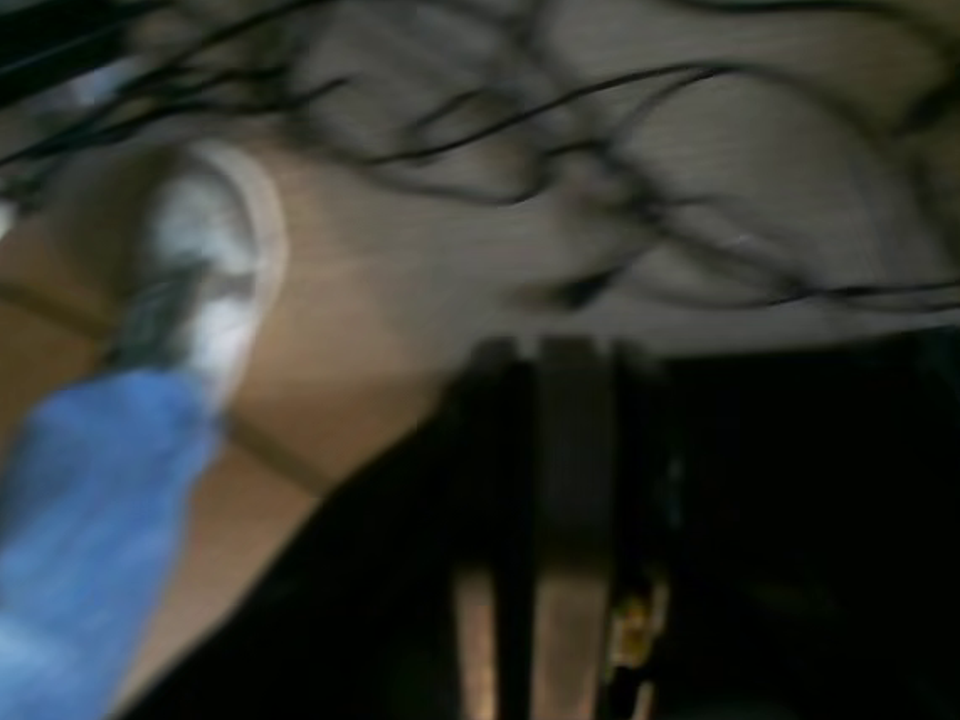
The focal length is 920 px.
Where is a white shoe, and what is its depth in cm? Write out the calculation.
Location: (214, 224)
Edge pixels: (166, 367), (251, 158)
Size in pixels = √((251 − 166)² + (367 − 158)²) = 226 px
True size ≈ 18.8 cm
Depth = focal length × true size ÷ size in pixels = 920 × 18.8 ÷ 226 = 76.5 cm
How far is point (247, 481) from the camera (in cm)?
105.8
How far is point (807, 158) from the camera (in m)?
0.651
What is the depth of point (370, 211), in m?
0.773
